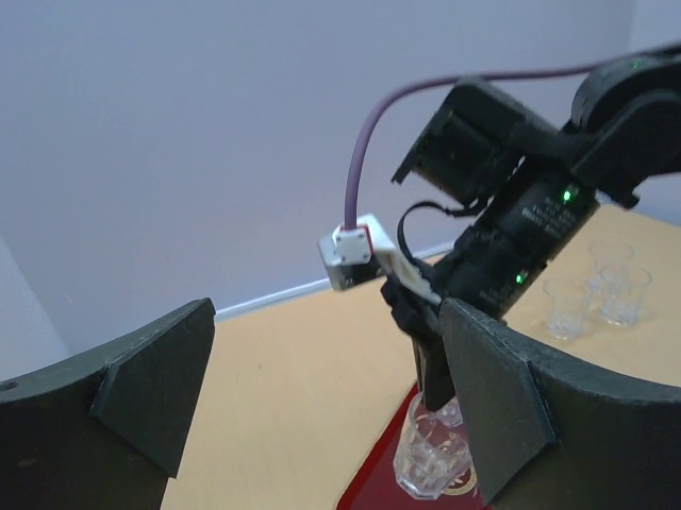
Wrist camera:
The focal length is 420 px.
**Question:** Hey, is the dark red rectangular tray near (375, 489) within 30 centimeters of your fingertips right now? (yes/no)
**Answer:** No.

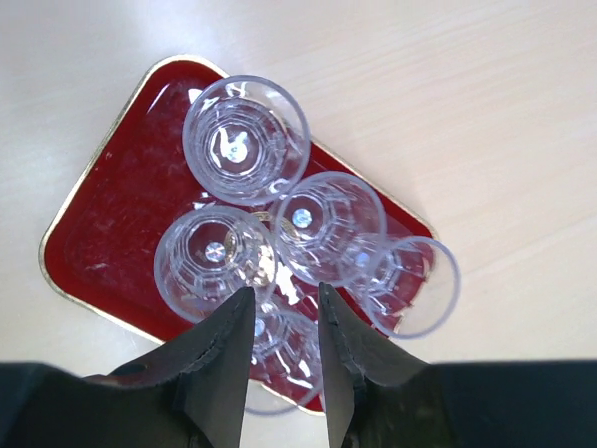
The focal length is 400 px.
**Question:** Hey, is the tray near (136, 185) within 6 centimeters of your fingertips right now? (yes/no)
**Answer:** No.

